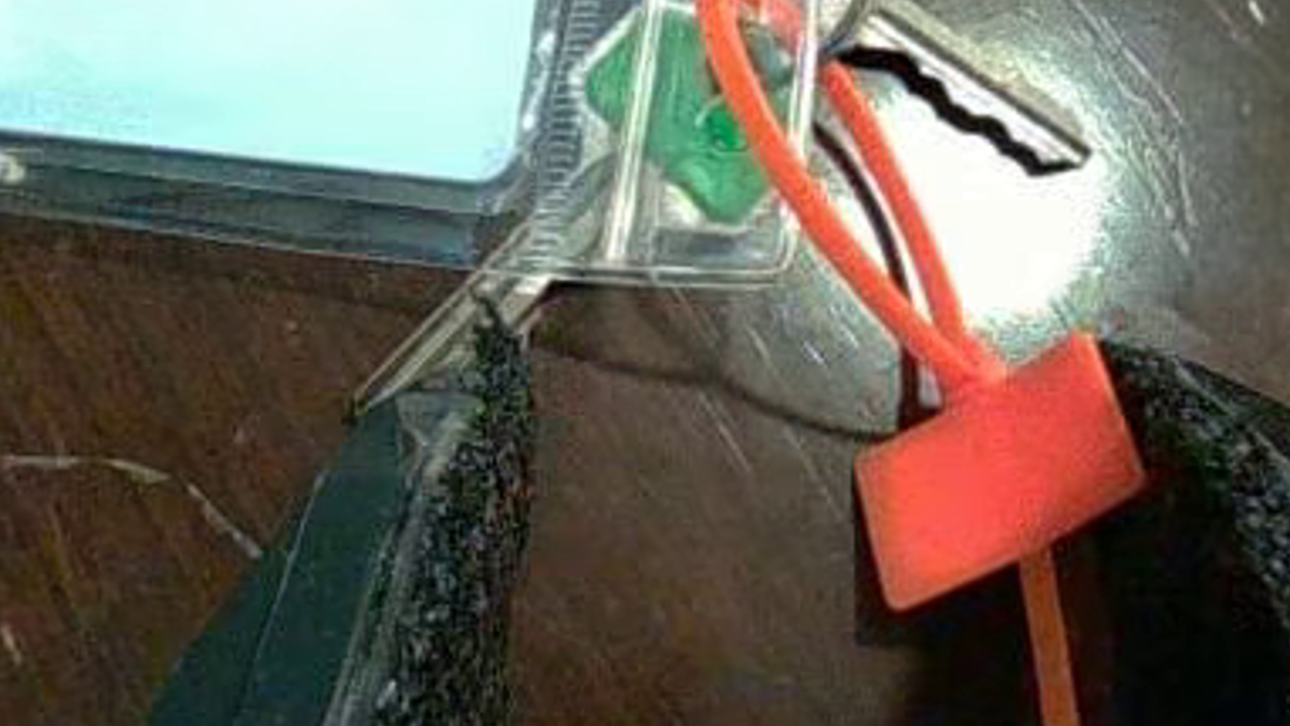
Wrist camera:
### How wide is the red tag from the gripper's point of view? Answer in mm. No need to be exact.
I'd put it at 14 mm.

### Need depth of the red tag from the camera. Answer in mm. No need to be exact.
It's about 104 mm away.

